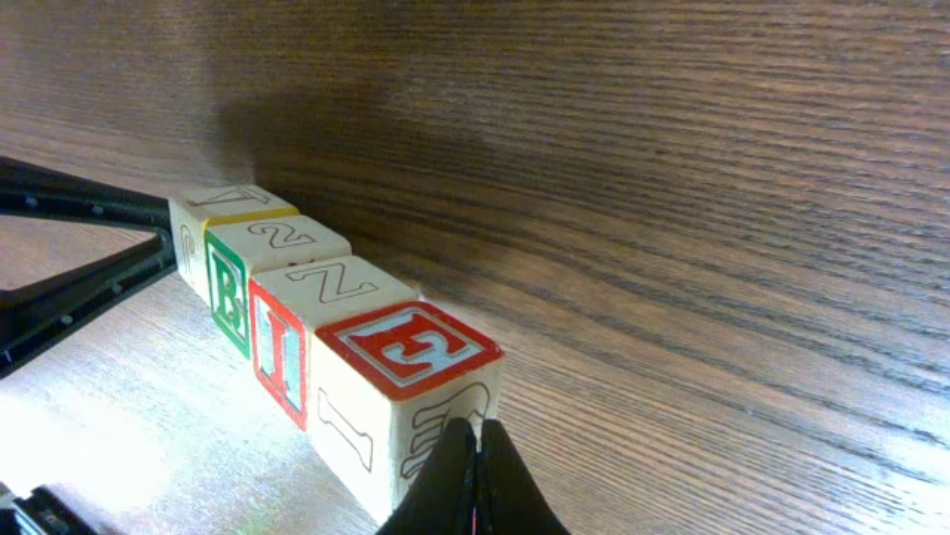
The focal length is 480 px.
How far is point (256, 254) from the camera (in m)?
0.126
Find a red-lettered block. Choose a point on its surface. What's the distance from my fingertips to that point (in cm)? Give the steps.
Where the fingertips would meet: at (469, 443), depth: about 9.5 cm
Red-lettered block: at (407, 369), depth: about 9.4 cm
Forward = object depth - fingertip depth = 9.4 - 9.5 = -0.1 cm
Right of the fingertips: about -1.2 cm
Down from the fingertips: about -1.5 cm
Distance = sqrt(forward^2 + right^2 + down^2) = sqrt((-0.1)^2 + (-1.2)^2 + (-1.5)^2) = 1.9 cm
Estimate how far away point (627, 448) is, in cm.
13.1
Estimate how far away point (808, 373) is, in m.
0.104
